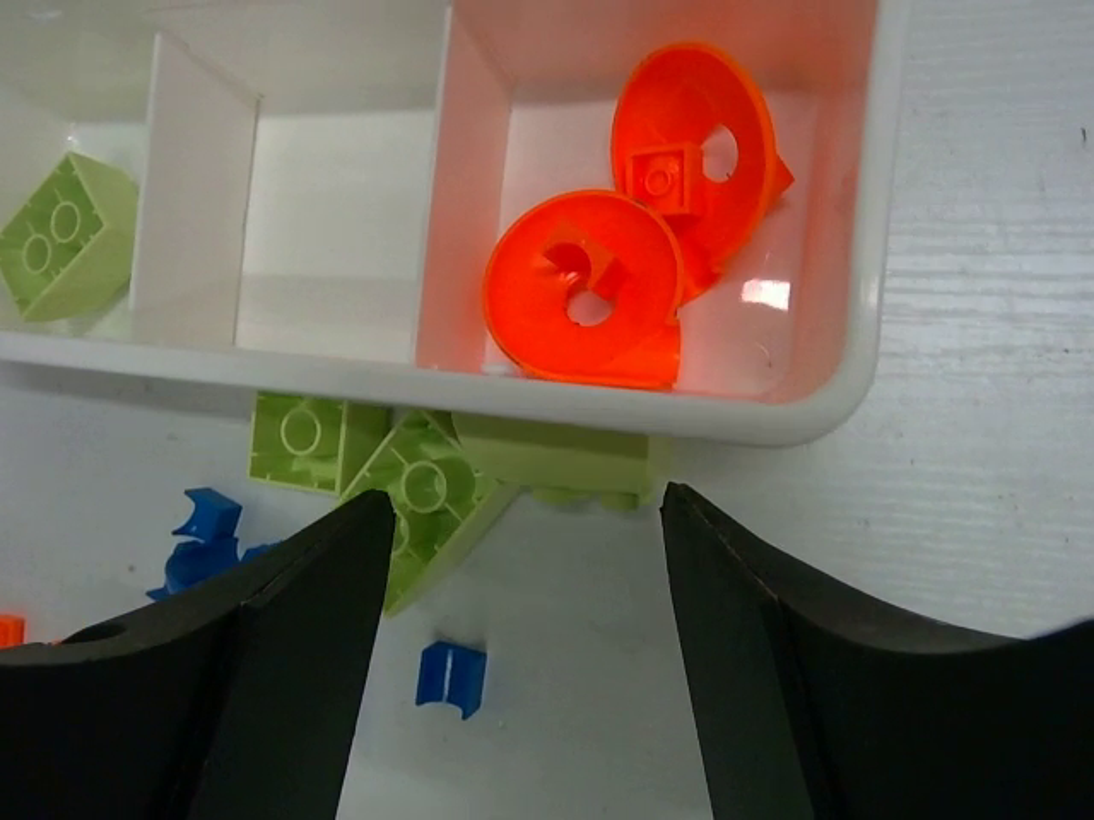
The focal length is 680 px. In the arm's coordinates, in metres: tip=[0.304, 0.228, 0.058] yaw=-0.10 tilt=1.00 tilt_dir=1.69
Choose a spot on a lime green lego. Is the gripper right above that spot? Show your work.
Lime green lego: pixel (65, 246)
Going straight down, the gripper lands at: (567, 498)
Gap right in the picture ~ -0.158 m
Gap up in the picture ~ 0.080 m
Picture right, in the arm's axes = (cos(yaw), sin(yaw)) = (cos(-0.10), sin(-0.10)) = (0.995, -0.100)
Picture up, in the arm's axes = (-sin(yaw), cos(yaw)) = (0.100, 0.995)
Move = gap right * picture right + gap up * picture up = -0.158 * (0.995, -0.100) + 0.080 * (0.100, 0.995) = (-0.149, 0.095) m
New position = tip + move = (0.304, 0.228) + (-0.149, 0.095) = (0.155, 0.323) m
Distance to move = sqrt((-0.149)**2 + 0.095**2) = 0.177 m
Lined up (within 0.02 m)? 0.177 >= 0.02, so no
